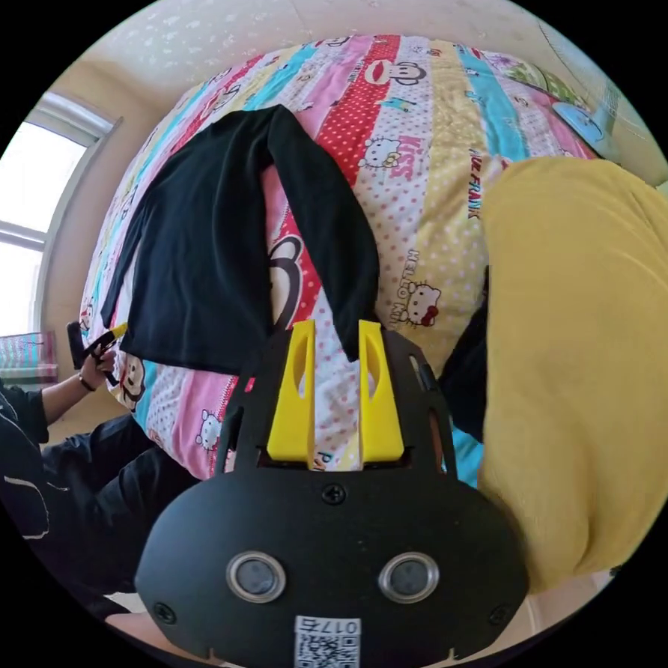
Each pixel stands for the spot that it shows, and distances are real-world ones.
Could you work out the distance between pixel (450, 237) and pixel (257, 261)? It's about 10.7 inches.
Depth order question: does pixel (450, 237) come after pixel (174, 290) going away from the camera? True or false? False.
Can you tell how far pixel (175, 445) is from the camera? I'd estimate 12.4 inches.
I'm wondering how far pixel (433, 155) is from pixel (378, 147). Around 3.5 inches, point to point.
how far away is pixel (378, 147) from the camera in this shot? The camera is 9.9 inches from pixel (378, 147).
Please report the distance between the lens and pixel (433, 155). Looks like 9.0 inches.
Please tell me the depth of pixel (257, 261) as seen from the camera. The depth is 11.5 inches.
